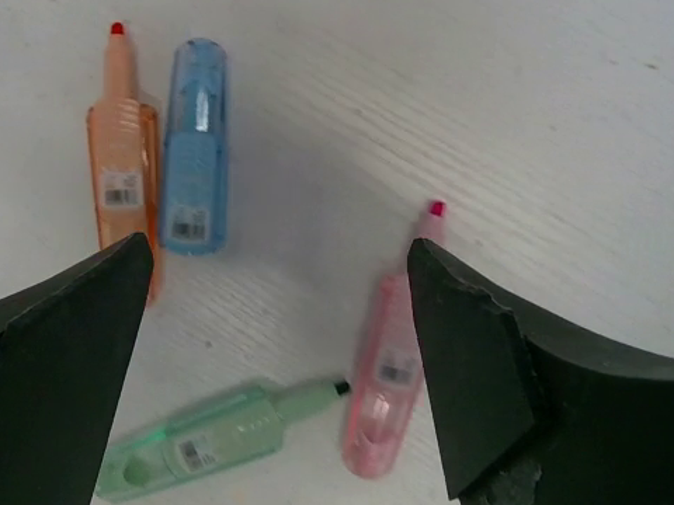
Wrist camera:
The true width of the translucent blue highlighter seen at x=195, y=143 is 24 mm.
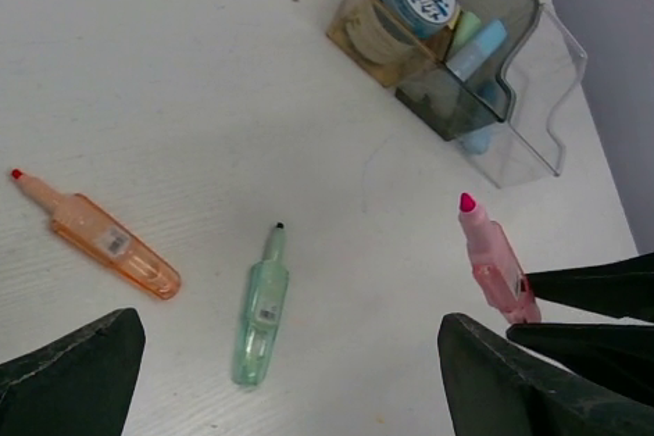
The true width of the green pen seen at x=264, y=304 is 26 mm.
